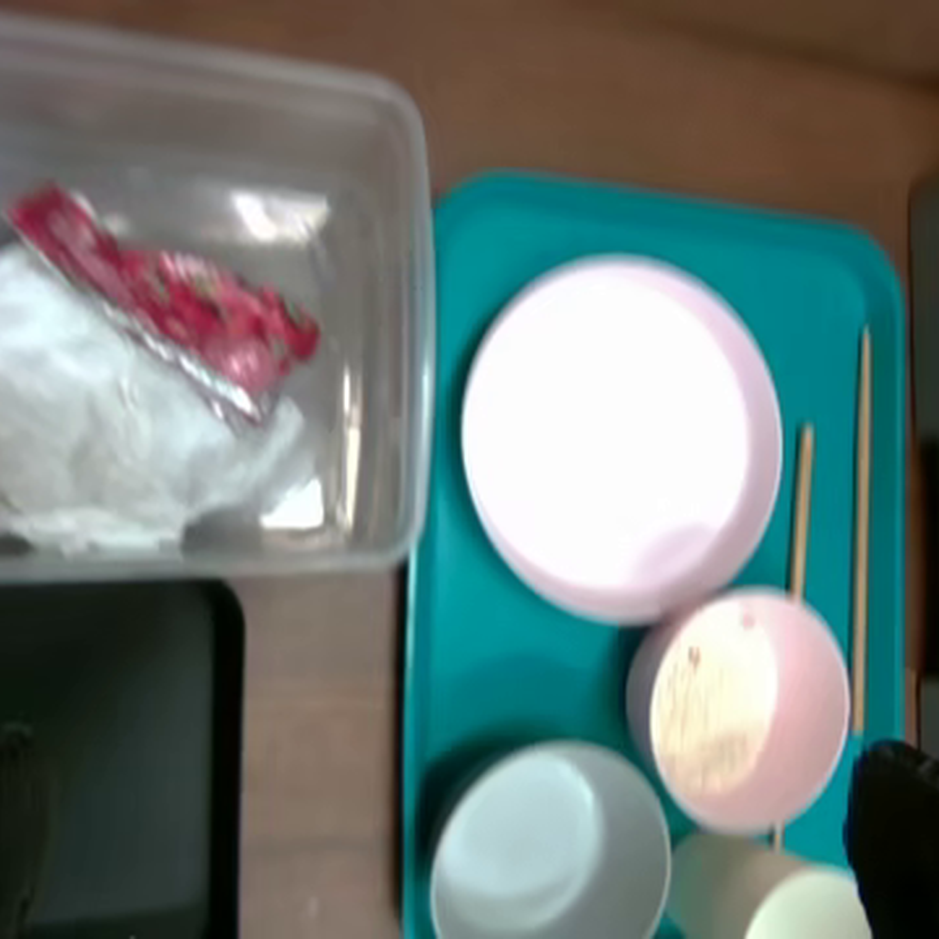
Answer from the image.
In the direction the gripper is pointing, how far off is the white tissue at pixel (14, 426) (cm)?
Looks like 24.3 cm.
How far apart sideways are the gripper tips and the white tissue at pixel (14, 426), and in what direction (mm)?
That's 177 mm left.
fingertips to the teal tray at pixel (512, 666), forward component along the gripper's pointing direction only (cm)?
27.7 cm from the fingertips.
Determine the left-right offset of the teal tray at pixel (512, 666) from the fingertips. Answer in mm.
Something like 31 mm right.
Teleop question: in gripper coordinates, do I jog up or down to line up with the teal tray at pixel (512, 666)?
You'd move down.
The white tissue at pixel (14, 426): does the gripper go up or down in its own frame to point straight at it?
Move down.
